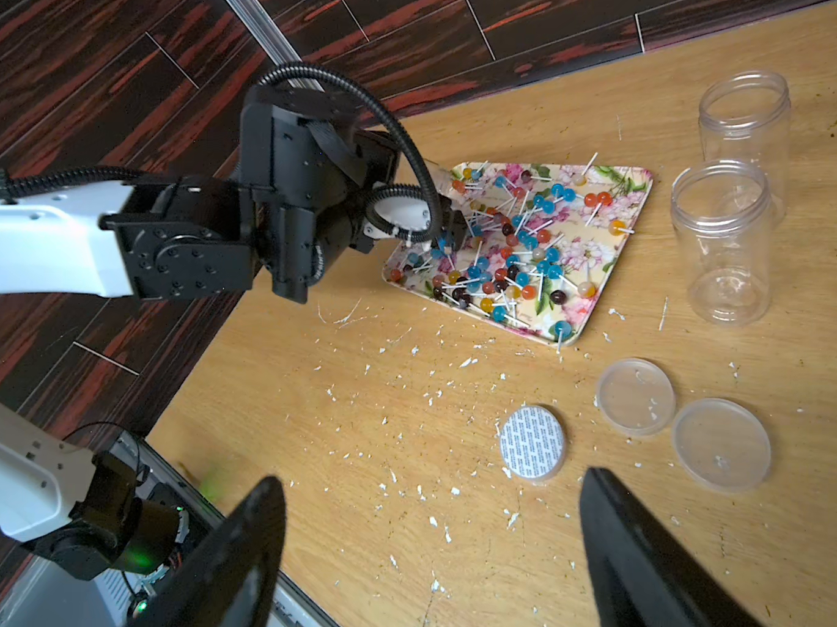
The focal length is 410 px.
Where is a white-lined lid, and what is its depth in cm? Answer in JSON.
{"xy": [531, 443], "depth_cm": 33.4}
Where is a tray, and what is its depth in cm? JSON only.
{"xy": [633, 195], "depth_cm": 43.5}
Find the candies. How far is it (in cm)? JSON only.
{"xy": [517, 253], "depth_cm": 47.1}
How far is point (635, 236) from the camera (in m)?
0.408
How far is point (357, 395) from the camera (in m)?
0.479
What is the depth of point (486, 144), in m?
0.648
